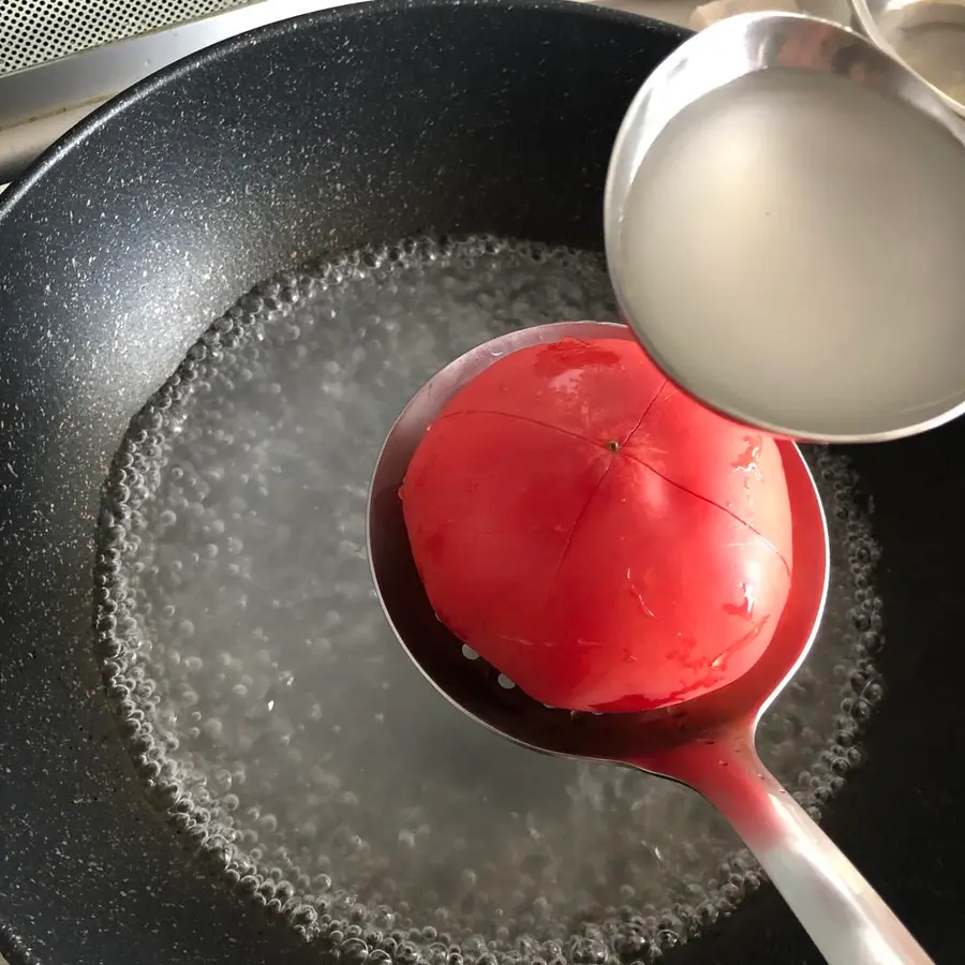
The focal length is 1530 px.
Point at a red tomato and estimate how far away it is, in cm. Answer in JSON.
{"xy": [599, 529], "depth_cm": 28.5}
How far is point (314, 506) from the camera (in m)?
0.382
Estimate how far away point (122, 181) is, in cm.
35.9
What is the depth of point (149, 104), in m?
0.352
